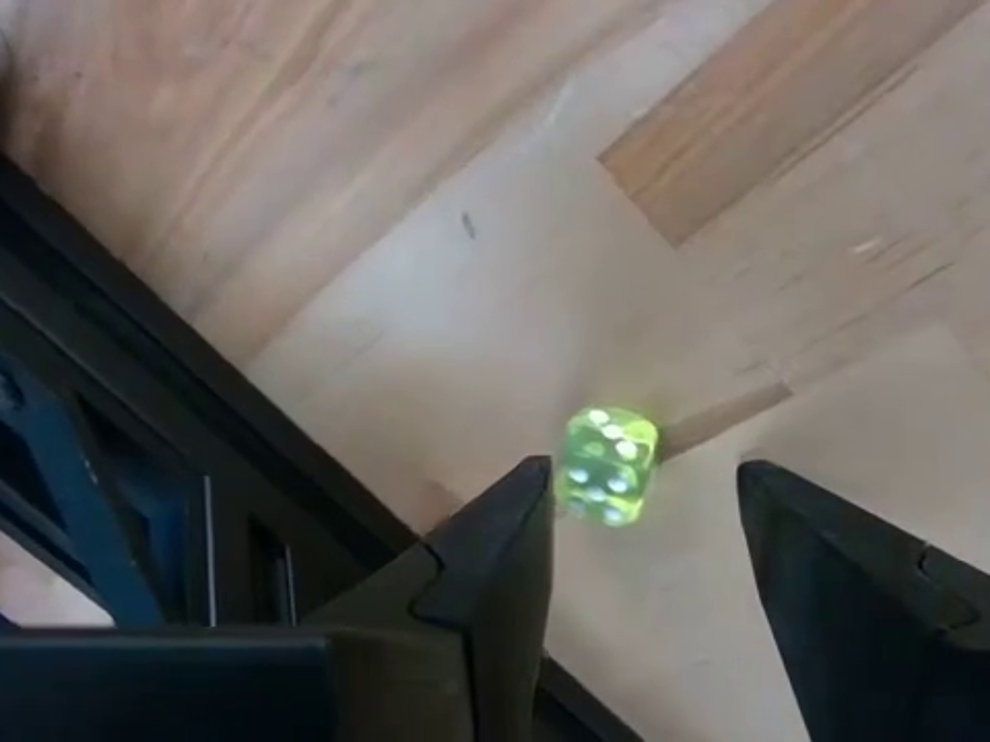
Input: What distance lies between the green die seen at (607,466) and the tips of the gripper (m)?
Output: 0.010
